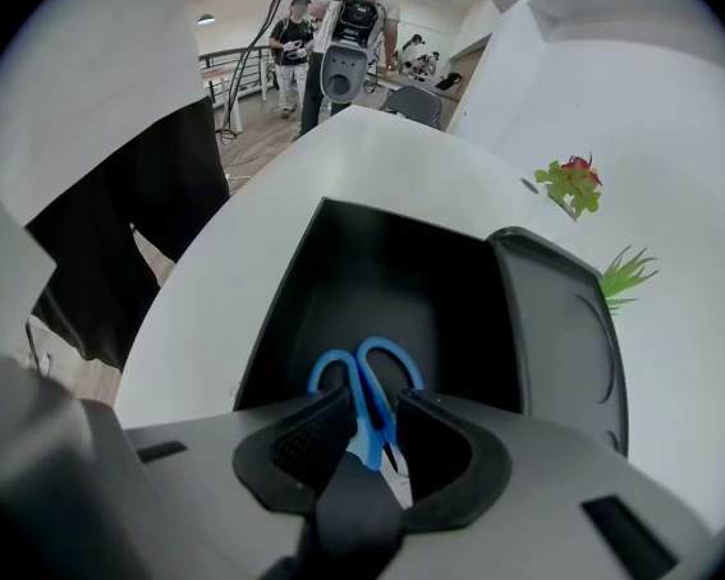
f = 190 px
**Question:** For this image, is the open black box @ 280,317 less than 19 cm away from the camera? Answer yes or no.
**Answer:** yes

**Question:** Depth estimate for the surface at 229,403, please.
**Answer:** Maybe 9.7 cm.

**Question:** What depth would a depth sensor at the camera report for the surface at 357,302?
**Answer:** Its depth is about 14.0 cm.

**Question:** what is distance of the surface at 432,166 to the camera
**Answer:** Its depth is about 27.0 cm.

